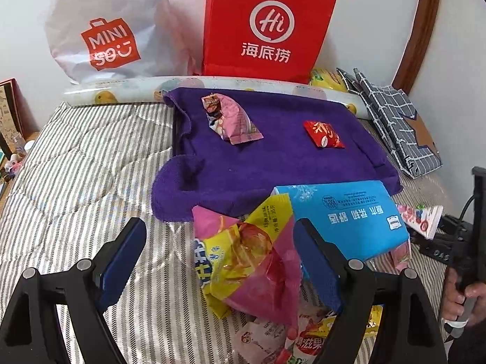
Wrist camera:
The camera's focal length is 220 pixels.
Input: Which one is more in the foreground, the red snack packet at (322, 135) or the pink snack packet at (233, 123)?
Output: The pink snack packet.
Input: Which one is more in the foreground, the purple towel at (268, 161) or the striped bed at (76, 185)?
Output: The striped bed.
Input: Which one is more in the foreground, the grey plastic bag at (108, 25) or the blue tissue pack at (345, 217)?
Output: The blue tissue pack.
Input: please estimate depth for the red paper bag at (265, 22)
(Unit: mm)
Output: 316 millimetres.
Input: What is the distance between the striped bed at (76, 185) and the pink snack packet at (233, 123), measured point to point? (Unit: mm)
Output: 212 millimetres.
